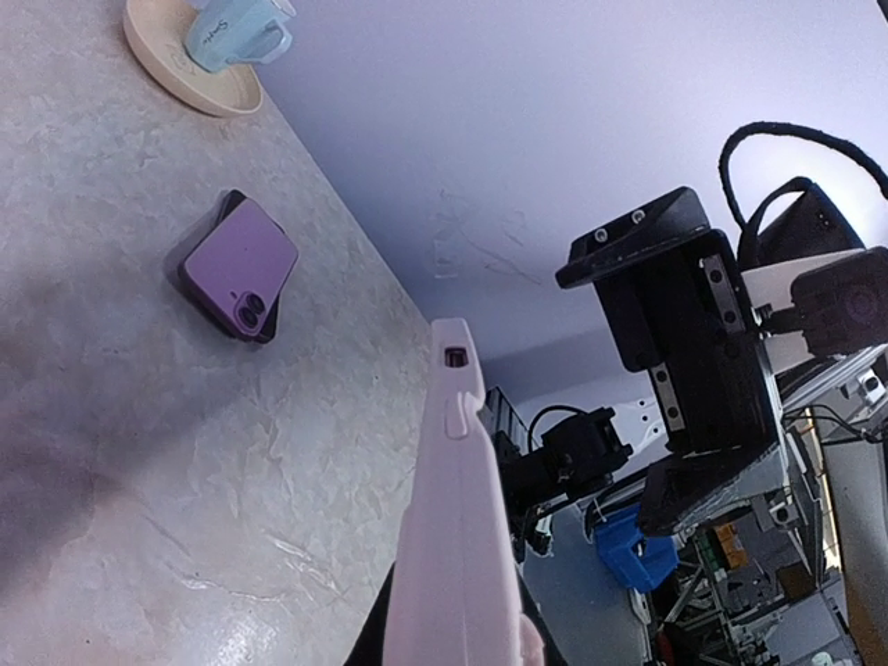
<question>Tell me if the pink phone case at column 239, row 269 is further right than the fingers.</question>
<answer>No</answer>
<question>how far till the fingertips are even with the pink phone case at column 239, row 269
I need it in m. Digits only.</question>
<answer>0.250</answer>
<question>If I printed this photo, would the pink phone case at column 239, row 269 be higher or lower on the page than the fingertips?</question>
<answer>Higher</answer>
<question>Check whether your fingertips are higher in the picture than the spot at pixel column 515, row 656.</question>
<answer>Yes</answer>
